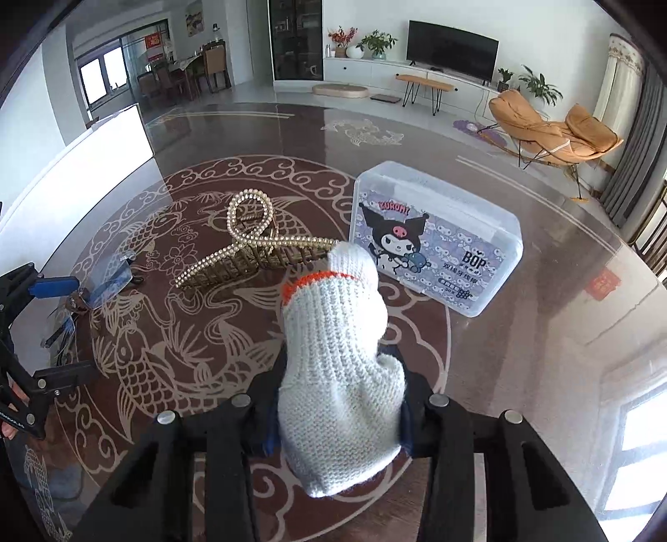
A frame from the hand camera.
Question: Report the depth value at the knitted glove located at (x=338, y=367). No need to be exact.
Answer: 0.08 metres

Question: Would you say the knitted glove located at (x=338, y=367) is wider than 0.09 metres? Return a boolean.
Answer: false

